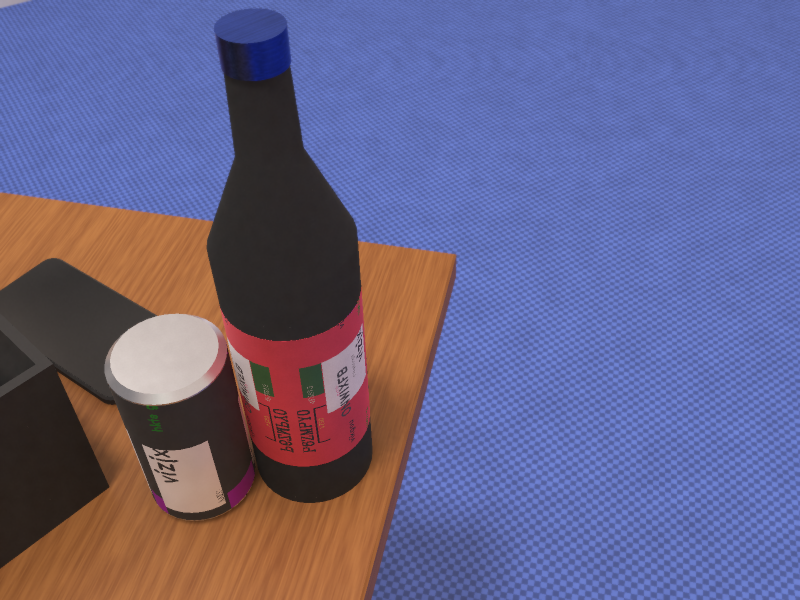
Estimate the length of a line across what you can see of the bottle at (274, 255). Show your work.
Real size ≈ 7.3 cm
Endpoints: (209, 261), (358, 249)
Apparent size = √((358 - 209)² + (261 - 249)²) = 149 px
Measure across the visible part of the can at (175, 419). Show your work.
Real size ≈ 6.3 cm
Endpoints: (130, 438), (238, 395)
Apparent size = √((238 - 130)² + (438 - 395)²) = 116 px
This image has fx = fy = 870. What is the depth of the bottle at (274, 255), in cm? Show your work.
Depth = focal length × real size / apparent size = 870 × 7.3 / 149 = 42.6 cm
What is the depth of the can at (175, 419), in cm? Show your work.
Depth = focal length × real size / apparent size = 870 × 6.3 / 116 = 47.2 cm
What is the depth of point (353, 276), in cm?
43.9
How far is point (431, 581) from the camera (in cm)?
131.0
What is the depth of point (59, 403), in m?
0.486
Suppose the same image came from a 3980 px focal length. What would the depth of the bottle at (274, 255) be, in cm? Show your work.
Depth = focal length × real size / apparent size = 3980 × 7.3 / 149 = 195.0 cm
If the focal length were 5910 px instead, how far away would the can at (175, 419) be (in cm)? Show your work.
Depth = focal length × real size / apparent size = 5910 × 6.3 / 116 = 321.0 cm
